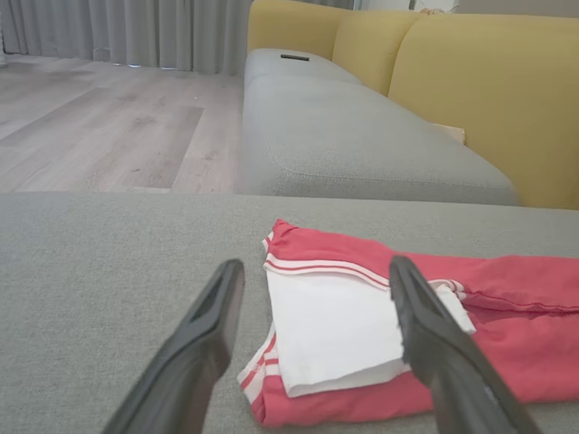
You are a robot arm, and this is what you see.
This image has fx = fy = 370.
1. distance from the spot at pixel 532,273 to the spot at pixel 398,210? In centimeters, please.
18.7 centimeters.
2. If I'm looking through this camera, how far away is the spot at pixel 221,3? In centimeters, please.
342.1 centimeters.
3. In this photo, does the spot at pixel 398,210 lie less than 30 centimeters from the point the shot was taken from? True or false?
False.
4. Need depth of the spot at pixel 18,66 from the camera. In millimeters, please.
2928 millimeters.
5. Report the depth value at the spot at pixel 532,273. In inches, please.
11.8 inches.
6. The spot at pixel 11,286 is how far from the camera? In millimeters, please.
283 millimeters.
